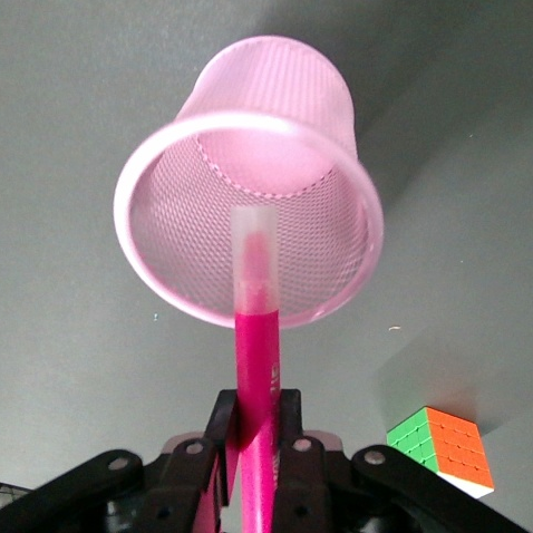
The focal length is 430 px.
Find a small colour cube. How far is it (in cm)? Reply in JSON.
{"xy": [442, 441], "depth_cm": 36.3}
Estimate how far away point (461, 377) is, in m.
0.35
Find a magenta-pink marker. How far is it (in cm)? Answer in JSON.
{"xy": [253, 221], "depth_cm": 13.3}
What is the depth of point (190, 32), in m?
0.19
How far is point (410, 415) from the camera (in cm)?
39.3
